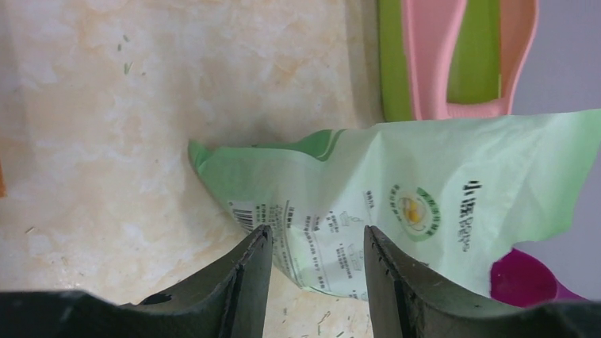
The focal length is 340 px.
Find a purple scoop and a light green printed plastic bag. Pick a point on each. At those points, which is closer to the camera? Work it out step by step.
Purple scoop: pixel (526, 286), depth ≈ 30.9 cm
Light green printed plastic bag: pixel (465, 186), depth ≈ 24.5 cm
Compare the depths: 24.5 < 30.9
Closer: light green printed plastic bag
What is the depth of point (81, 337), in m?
0.03
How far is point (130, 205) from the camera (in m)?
0.30
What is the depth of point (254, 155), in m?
0.32
